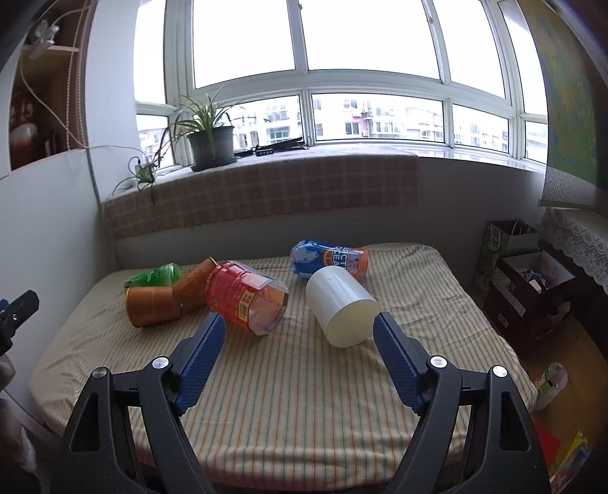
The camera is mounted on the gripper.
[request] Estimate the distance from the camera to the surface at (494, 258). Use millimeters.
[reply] 539
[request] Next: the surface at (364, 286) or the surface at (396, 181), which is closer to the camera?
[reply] surface at (364, 286)
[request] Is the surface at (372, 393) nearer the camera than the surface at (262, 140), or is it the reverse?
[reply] surface at (372, 393)
